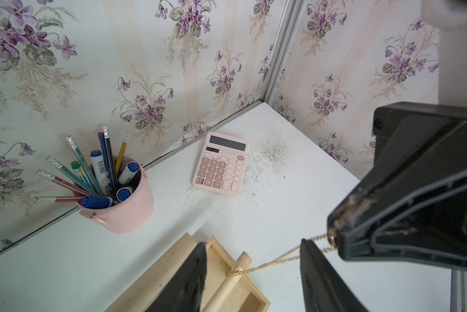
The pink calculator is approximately twelve centimetres in width.
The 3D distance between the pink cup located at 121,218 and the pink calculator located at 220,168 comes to twenty-two centimetres.
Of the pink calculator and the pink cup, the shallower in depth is the pink cup.
